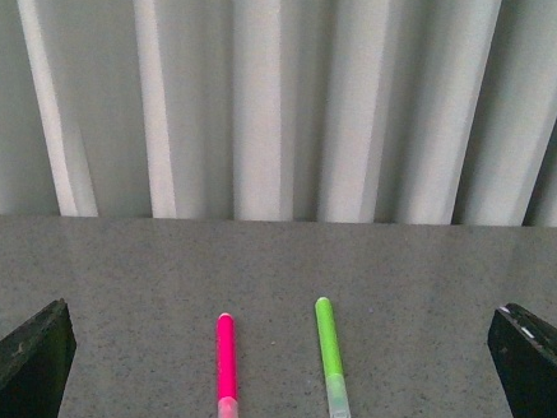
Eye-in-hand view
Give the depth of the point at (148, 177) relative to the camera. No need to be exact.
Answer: roughly 66 cm
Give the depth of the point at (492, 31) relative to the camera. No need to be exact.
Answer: roughly 54 cm
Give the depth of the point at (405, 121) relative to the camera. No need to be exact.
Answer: roughly 64 cm
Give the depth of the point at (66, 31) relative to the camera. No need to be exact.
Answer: roughly 53 cm
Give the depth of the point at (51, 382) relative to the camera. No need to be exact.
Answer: roughly 9 cm
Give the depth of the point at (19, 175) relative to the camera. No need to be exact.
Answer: roughly 66 cm
